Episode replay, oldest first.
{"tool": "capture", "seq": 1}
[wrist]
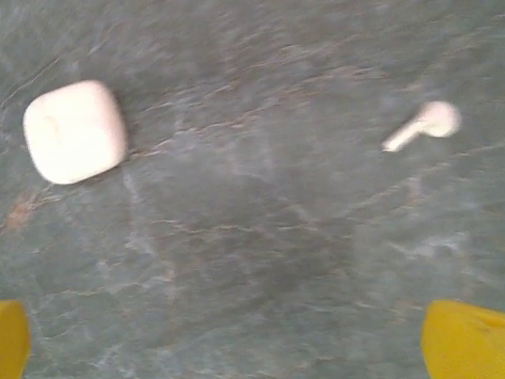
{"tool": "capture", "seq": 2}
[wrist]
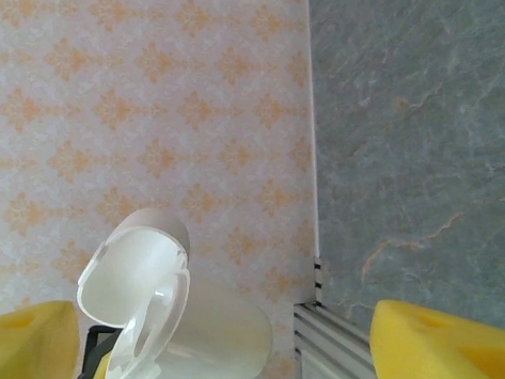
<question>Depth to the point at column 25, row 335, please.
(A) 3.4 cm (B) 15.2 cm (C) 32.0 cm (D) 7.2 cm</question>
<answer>(D)</answer>
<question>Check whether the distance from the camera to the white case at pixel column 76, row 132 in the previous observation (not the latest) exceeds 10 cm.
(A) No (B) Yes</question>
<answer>(B)</answer>
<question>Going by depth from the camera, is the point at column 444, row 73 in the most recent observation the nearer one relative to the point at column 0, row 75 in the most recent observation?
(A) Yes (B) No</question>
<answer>(A)</answer>
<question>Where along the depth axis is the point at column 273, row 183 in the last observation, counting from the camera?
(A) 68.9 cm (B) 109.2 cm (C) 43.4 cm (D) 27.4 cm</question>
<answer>(A)</answer>
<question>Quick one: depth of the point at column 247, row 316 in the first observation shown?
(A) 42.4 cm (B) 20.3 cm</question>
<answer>(B)</answer>
